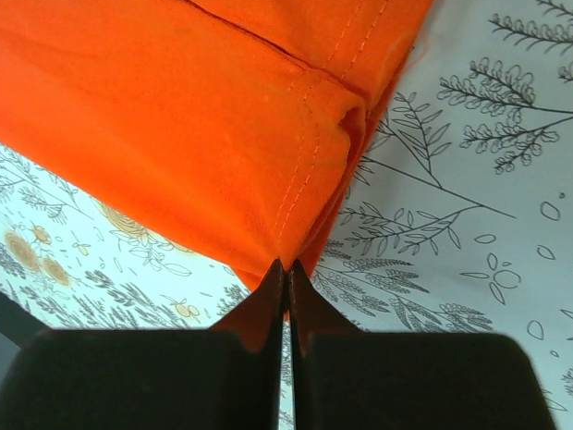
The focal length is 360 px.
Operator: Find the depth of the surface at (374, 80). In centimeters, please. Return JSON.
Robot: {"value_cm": 11.2}
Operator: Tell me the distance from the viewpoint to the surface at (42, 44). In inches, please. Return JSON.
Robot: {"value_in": 6.8}
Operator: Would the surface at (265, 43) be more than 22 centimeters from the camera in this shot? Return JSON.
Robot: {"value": false}
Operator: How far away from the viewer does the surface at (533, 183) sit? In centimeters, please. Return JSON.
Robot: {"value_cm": 10.8}
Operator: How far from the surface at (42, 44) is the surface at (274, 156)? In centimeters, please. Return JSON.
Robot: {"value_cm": 12.9}
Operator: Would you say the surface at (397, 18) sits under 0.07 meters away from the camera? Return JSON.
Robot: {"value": false}
